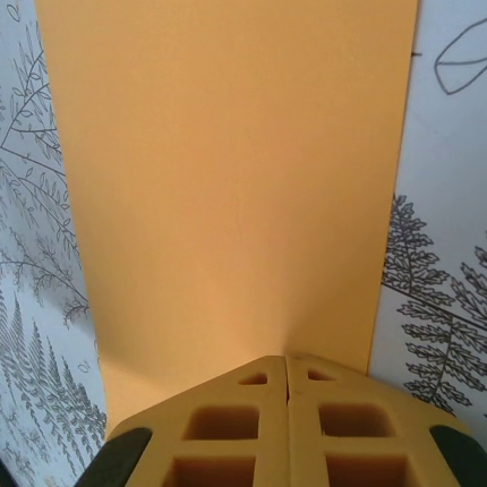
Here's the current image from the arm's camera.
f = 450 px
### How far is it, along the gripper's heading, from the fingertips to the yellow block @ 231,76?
Something like 1.3 cm.

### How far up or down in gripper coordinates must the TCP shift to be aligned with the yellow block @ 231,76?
Move 5.9 cm up.

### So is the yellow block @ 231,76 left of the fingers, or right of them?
Left, that's it.

